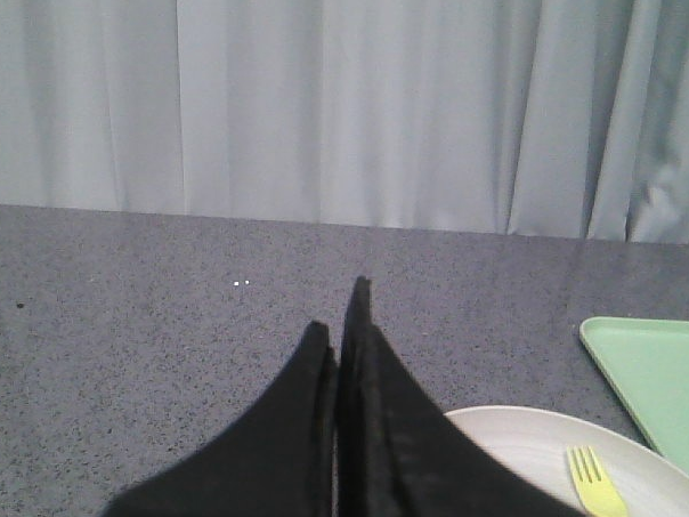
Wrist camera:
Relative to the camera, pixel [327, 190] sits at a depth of 76.0 centimetres.
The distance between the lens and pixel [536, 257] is 71.2 centimetres.
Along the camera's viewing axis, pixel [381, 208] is 76.9 centimetres out.
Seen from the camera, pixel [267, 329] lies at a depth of 53.3 centimetres.
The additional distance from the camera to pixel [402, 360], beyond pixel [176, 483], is 43.8 centimetres.
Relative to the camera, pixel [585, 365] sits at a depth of 50.6 centimetres.
